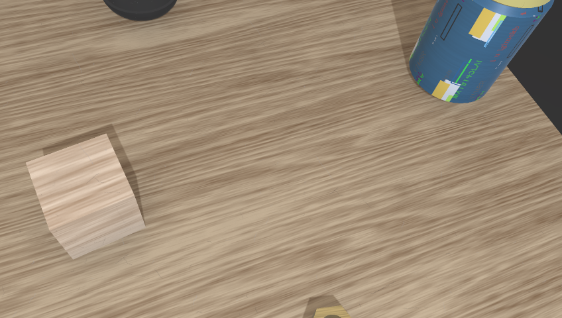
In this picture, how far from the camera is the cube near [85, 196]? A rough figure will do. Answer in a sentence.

The depth is 326 millimeters.

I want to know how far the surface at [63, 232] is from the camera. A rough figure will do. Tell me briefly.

Roughly 322 millimeters.

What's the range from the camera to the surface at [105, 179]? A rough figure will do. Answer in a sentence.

The depth is 334 millimeters.

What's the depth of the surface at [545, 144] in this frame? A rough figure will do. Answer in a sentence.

The depth is 468 millimeters.

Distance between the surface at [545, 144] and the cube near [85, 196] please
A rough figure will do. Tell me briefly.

Roughly 424 millimeters in a straight line.

